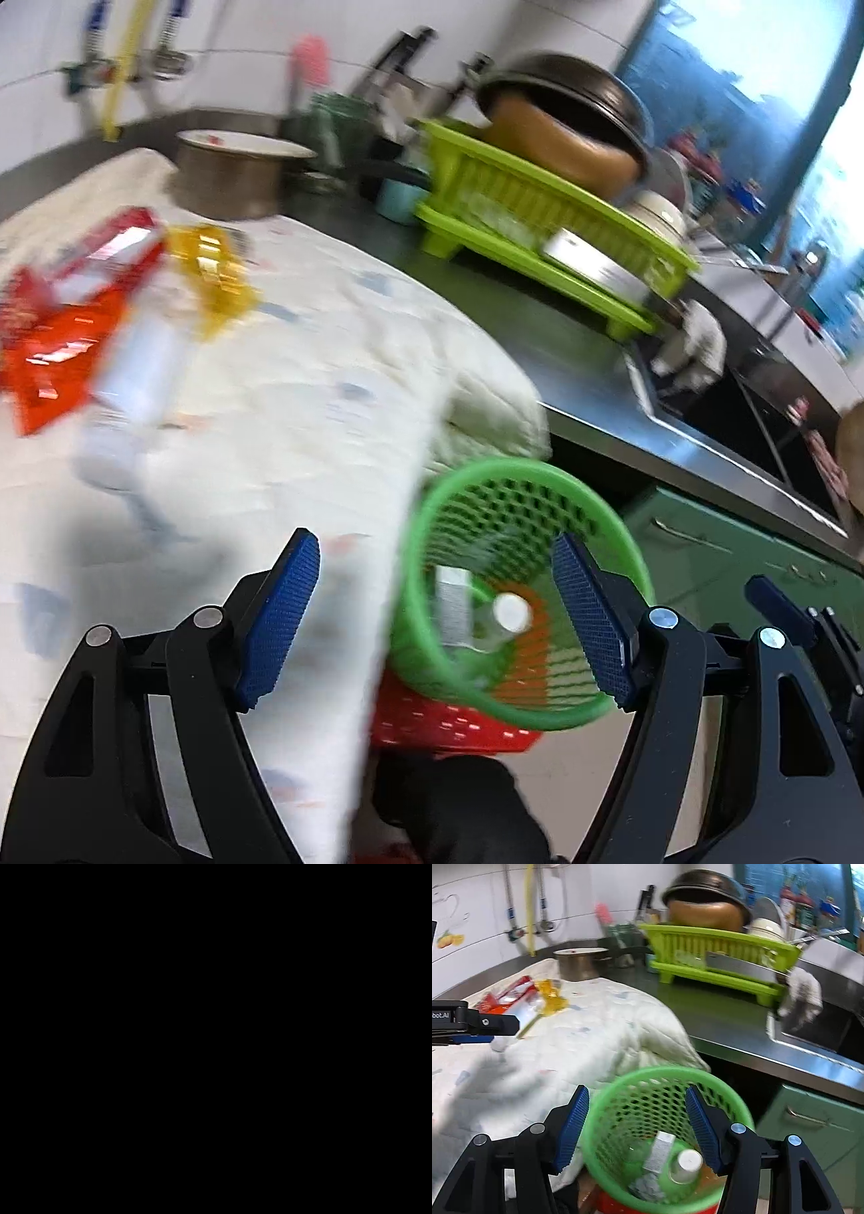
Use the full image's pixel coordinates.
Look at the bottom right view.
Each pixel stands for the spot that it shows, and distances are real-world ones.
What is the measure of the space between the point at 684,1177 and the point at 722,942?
56.3cm

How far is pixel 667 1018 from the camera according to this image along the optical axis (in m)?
0.413

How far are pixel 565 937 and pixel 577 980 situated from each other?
322 mm

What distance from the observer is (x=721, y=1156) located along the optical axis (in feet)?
0.216

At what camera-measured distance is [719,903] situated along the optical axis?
0.405 m

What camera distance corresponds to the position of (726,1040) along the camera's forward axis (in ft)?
1.205

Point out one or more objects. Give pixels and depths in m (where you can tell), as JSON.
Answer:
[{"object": "small white-grey box", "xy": [659, 1151], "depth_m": 0.419}, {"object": "dish rack", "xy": [715, 977], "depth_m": 0.495}, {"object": "white cap", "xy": [685, 1169], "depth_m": 0.366}, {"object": "bright green mesh basket", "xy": [666, 1077]}]

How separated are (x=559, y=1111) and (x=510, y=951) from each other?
75.2cm

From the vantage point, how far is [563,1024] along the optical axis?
1.326 ft

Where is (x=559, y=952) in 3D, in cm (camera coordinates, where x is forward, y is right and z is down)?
(60.9, -29.8, -29.7)

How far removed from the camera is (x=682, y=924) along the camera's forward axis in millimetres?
487

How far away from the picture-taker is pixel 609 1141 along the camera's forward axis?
1.162 feet

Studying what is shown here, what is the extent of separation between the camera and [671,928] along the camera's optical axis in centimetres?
47.7

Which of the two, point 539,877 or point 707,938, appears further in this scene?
point 539,877

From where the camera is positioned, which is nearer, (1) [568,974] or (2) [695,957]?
(2) [695,957]

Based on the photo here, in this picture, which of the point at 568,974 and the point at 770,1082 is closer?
the point at 770,1082

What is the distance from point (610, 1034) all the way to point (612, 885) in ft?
2.378

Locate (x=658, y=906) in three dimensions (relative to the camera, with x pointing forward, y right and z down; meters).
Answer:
(0.749, 0.053, -0.571)
